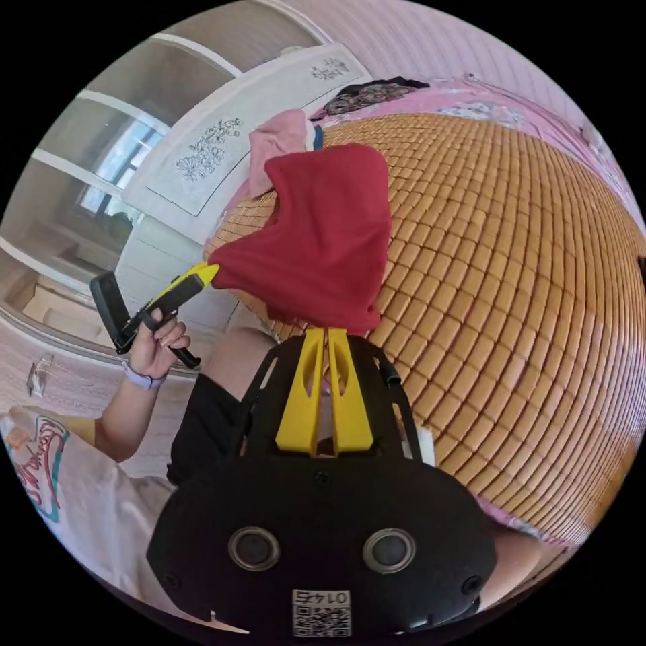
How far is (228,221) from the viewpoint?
0.674 metres

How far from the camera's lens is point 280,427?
0.063 meters

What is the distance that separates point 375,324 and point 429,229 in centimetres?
17.0

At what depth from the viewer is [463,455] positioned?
0.478 ft

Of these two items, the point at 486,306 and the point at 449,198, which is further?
the point at 449,198

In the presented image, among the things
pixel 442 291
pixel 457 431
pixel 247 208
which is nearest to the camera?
pixel 457 431

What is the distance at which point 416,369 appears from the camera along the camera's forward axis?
0.668 ft

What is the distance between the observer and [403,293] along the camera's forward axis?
235mm

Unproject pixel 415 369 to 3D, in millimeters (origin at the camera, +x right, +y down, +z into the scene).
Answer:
(107, 47, 204)

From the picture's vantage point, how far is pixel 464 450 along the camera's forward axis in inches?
5.78

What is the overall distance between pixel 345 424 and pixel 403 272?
0.233 meters

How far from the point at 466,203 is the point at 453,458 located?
1.181ft

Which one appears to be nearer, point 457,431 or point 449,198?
point 457,431

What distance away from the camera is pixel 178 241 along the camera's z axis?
754 mm

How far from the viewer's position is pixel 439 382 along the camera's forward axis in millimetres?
185

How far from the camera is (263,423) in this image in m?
0.064

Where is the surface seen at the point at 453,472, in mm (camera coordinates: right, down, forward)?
(144, 159, 144)

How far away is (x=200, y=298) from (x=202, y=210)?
0.573m

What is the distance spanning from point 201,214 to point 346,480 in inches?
43.62

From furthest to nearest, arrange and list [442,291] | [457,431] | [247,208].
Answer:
[247,208] > [442,291] > [457,431]

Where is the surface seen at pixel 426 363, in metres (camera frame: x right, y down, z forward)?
(0.119, 0.039, 0.199)

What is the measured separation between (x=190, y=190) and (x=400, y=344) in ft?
3.575

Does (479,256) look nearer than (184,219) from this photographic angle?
Yes
